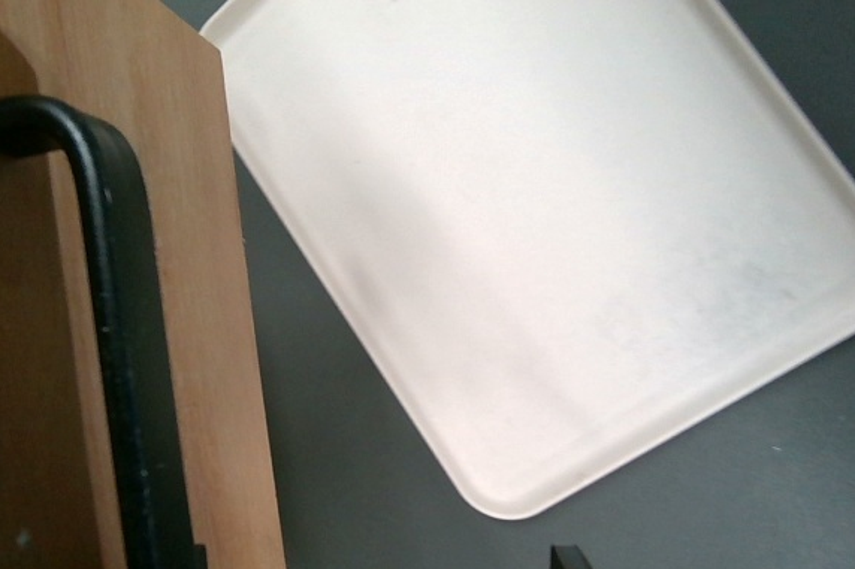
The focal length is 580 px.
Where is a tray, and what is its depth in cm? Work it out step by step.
Pixel: (574, 220)
Edge pixels: (333, 300), (744, 39)
Size in the image = √((744 - 333)² + (300 - 39)²) = 487 px
Physical size ≈ 27.9 cm
Depth = focal length × physical size / size in the image = 580 × 27.9 / 487 = 33.2 cm
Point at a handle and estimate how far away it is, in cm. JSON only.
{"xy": [30, 126], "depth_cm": 10.9}
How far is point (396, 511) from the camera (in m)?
0.384
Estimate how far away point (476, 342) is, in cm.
36.0
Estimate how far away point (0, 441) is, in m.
0.113
